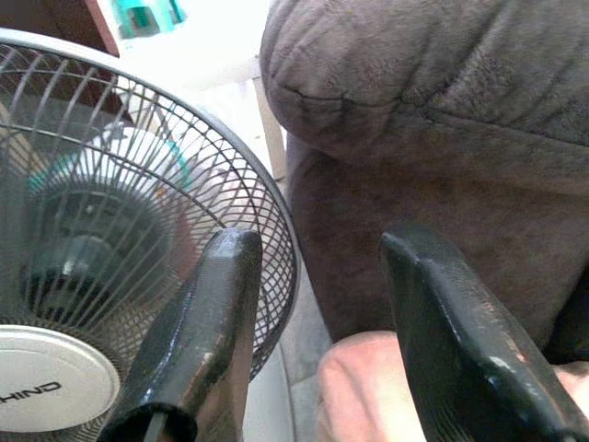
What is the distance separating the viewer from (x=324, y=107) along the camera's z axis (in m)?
0.162

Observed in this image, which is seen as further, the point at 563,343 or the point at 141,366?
the point at 563,343

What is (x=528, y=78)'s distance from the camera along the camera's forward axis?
146mm

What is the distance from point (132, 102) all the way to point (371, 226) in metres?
0.163

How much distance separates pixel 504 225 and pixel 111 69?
24.7cm

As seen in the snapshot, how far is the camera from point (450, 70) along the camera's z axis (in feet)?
0.481

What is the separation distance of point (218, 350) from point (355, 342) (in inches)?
10.27

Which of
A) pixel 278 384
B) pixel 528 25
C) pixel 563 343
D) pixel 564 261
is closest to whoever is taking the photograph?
pixel 528 25

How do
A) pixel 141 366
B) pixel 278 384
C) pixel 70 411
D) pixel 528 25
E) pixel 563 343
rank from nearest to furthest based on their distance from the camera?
pixel 141 366 < pixel 528 25 < pixel 70 411 < pixel 563 343 < pixel 278 384

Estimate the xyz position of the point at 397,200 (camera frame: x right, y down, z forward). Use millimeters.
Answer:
(60, -11, 224)

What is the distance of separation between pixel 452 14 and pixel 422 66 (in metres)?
0.021

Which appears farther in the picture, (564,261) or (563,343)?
(563,343)

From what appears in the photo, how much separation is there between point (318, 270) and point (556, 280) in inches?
7.02

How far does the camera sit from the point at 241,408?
6.9cm

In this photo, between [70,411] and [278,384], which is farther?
[278,384]

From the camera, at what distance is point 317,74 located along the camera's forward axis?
0.158 meters

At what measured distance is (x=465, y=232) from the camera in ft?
0.807

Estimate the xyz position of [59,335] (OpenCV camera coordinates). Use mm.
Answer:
(-117, 58, 182)

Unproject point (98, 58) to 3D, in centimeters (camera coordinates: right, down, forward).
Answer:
(-9.9, -7.9, 18.5)

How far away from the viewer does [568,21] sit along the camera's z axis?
0.464ft

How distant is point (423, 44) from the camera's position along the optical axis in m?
0.144

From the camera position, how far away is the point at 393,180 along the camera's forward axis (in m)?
0.210

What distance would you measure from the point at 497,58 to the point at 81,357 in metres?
0.235
